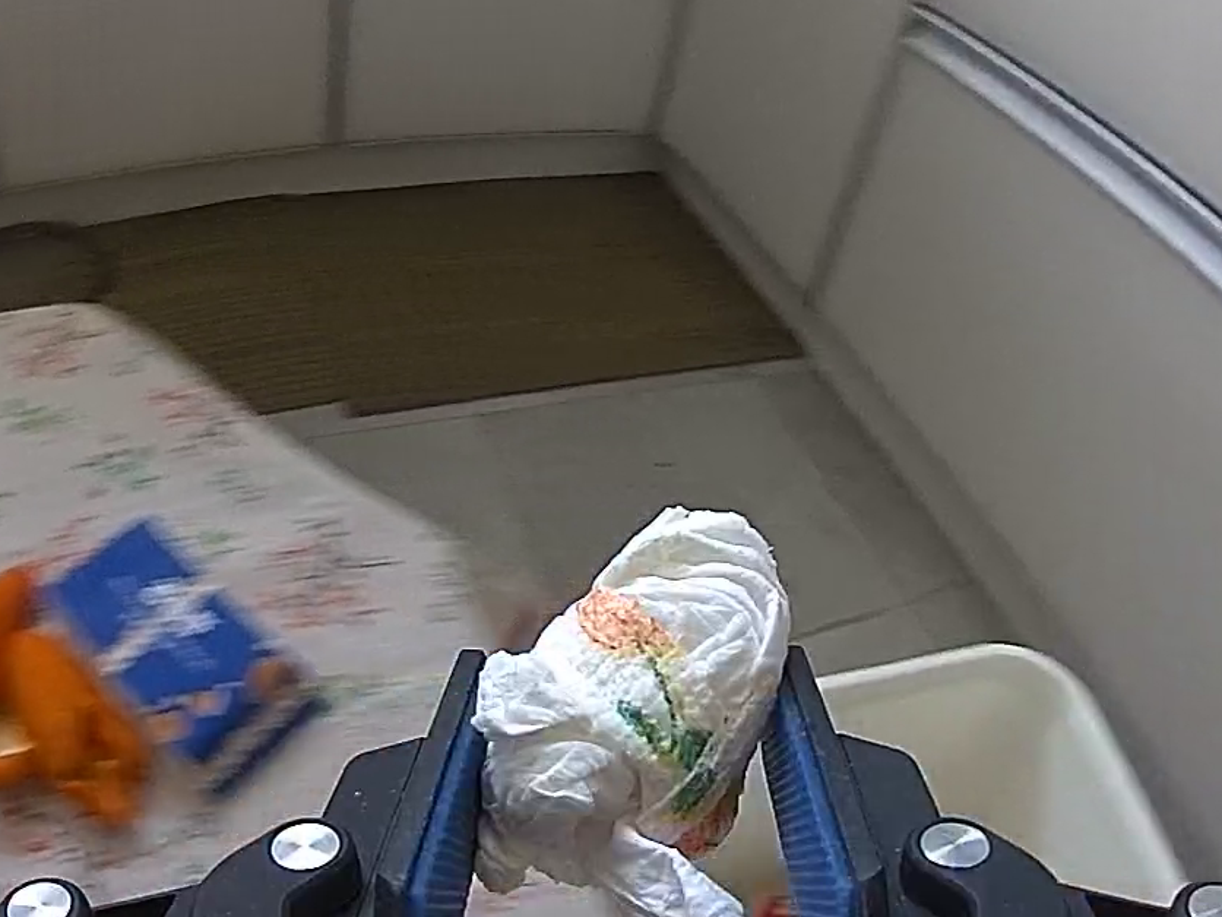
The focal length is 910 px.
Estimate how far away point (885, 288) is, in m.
0.768
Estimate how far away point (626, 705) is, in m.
0.110
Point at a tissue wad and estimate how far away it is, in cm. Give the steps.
Position in the image: (652, 717)
Edges: (477, 704), (757, 748)
Size in pixels = sqrt((757 - 477)^2 + (748 - 704)^2) = 283 px
Real size: about 3.6 cm
Distance = focal length * real size / size in pixels = 910 * 3.6 / 283 = 11.6 cm
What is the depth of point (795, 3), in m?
0.796
